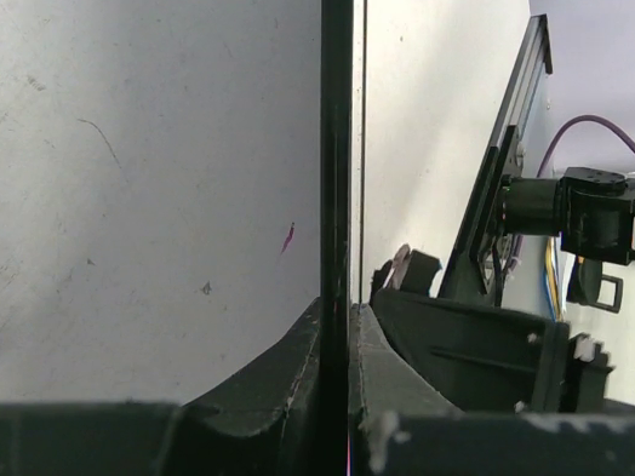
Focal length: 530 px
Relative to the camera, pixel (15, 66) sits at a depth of 5.8 in.
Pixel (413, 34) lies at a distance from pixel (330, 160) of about 11.8 in.
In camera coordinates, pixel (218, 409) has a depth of 2.9 in.
